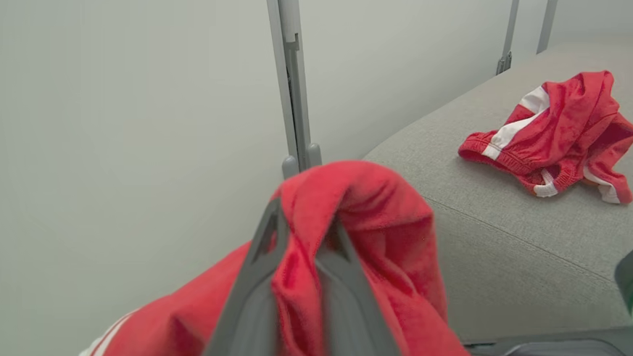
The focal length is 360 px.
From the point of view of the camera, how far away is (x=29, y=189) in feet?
1.589

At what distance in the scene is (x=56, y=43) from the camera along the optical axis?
45.3 centimetres

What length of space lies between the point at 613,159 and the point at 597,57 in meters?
0.606

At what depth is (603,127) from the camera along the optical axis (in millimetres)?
391

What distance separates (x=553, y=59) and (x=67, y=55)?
1025 millimetres

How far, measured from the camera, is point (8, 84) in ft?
1.414

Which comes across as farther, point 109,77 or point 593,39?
point 593,39

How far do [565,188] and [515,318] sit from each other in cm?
16.4

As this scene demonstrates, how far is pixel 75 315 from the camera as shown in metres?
0.592

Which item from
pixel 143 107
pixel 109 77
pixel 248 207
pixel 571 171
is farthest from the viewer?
pixel 248 207

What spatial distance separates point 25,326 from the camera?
21.19 inches

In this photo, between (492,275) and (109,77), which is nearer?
(492,275)

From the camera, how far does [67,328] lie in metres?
0.589

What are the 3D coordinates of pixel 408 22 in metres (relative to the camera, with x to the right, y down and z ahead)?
(0.248, -0.417, 0.956)

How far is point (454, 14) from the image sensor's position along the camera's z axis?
3.611 ft

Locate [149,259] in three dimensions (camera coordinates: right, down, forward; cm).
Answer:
(-31.5, 15.4, 65.8)

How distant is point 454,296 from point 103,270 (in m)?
0.572

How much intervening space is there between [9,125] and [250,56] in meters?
0.391

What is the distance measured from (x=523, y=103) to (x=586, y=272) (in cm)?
23.7

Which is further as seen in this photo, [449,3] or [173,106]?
[449,3]

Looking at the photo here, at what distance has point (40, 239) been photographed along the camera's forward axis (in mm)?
514

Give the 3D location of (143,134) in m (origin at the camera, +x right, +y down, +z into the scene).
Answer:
(-0.284, -0.072, 0.575)

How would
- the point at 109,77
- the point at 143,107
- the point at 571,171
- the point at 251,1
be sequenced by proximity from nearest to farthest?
the point at 571,171 → the point at 109,77 → the point at 143,107 → the point at 251,1
